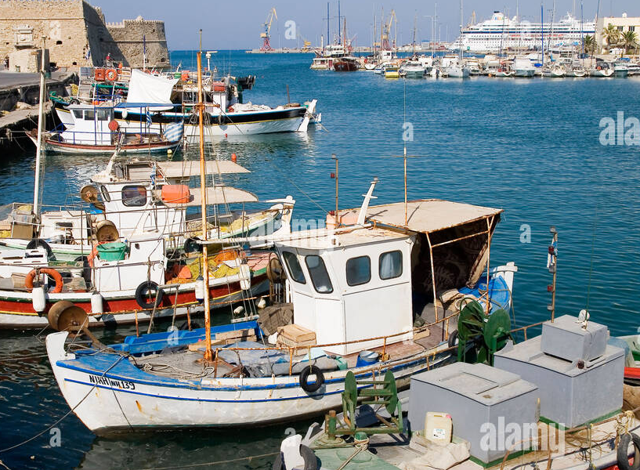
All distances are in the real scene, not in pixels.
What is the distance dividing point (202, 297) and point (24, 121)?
36936 millimetres

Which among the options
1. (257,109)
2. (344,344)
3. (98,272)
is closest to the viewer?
(344,344)

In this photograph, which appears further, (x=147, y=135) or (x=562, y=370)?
(x=147, y=135)

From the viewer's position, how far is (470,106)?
263 feet

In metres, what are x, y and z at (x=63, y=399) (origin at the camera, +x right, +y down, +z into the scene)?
(-5.47, 3.50, 15.00)

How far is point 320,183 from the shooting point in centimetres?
3881

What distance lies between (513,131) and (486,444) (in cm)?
5133

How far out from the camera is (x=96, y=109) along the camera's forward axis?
4508 centimetres

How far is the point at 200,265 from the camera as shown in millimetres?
19587

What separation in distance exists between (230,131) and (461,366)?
46.7m

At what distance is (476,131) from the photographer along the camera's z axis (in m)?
59.0

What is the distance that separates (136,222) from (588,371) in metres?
13.5

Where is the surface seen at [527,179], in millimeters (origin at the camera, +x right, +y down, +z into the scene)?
(10772, -2849, 38214)

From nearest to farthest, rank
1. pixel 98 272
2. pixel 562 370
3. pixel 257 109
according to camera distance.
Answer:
pixel 562 370
pixel 98 272
pixel 257 109

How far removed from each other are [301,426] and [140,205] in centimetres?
974

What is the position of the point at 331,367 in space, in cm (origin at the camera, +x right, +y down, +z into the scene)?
(22, 247, 1335)

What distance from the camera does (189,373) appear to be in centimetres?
1305

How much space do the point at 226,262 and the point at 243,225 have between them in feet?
6.94

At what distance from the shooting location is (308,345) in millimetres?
13866

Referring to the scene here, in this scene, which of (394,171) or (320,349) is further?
(394,171)

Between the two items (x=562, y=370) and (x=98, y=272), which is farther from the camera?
(x=98, y=272)

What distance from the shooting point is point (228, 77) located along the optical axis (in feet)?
199

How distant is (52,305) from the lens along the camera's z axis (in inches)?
708
